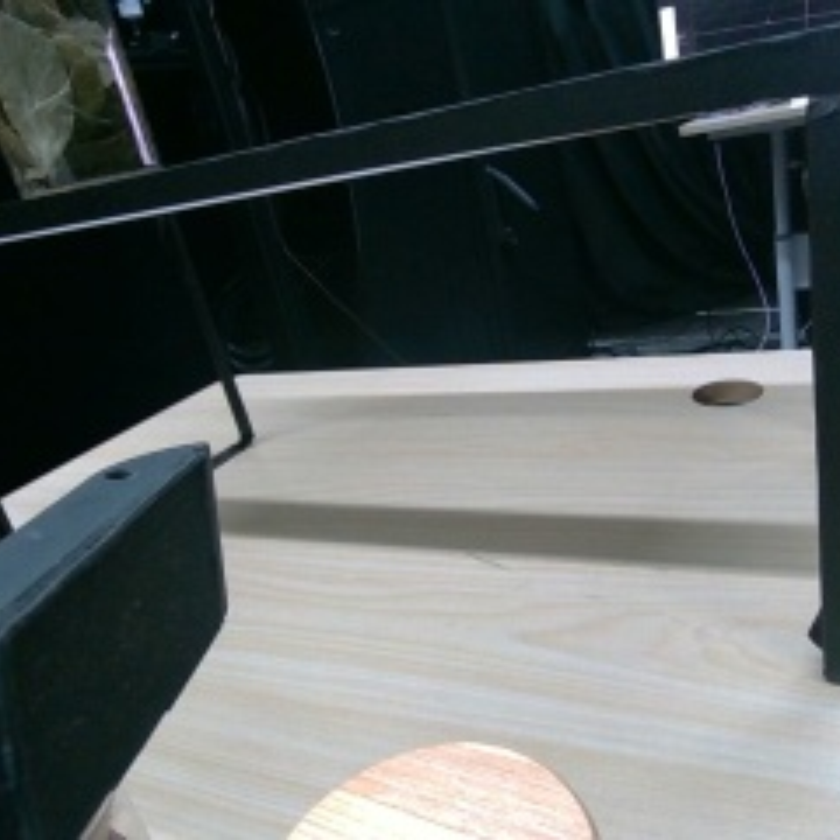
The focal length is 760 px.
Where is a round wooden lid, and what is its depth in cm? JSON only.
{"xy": [449, 796], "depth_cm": 15.8}
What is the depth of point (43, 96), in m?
0.33
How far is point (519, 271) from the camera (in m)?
1.99
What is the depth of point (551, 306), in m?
2.20
